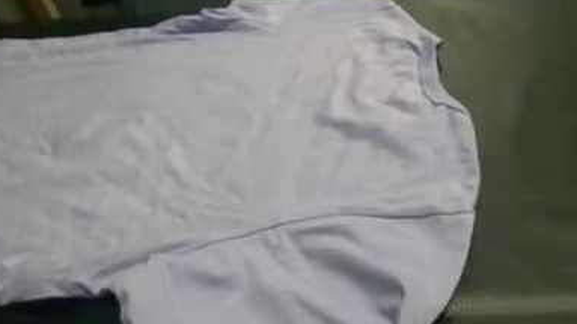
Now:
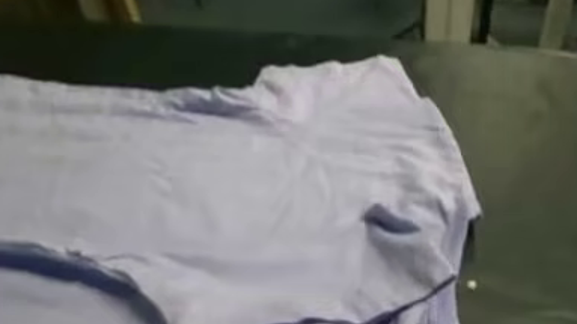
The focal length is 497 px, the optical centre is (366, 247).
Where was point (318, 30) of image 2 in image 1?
hidden
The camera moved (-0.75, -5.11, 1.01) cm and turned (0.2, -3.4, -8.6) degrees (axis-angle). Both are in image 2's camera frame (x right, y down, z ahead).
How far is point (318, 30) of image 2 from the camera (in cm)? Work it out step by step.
In image 1: hidden, so can't triangulate
Depth by eye ≈ 271.6 cm
